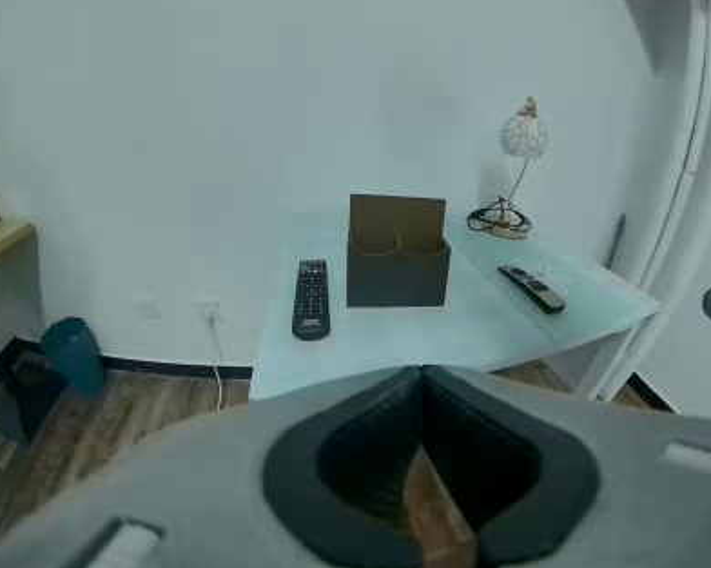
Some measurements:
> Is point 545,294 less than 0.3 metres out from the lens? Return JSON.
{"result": false}
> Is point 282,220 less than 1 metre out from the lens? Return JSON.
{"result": true}
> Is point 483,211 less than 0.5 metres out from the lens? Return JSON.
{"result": false}
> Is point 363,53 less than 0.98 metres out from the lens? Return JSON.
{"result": true}
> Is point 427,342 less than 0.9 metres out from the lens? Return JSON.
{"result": true}
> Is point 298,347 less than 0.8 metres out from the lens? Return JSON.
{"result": true}
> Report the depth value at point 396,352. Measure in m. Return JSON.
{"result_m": 0.359}
